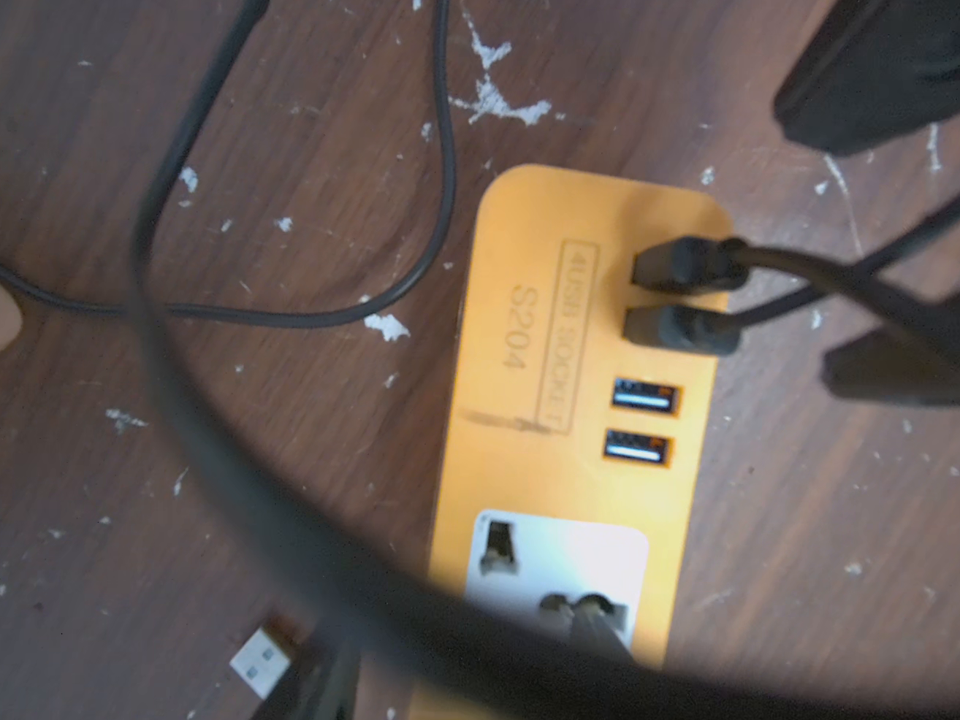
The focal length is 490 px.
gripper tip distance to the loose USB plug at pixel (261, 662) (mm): 68
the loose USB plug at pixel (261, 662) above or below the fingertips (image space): below
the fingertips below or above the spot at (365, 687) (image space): above
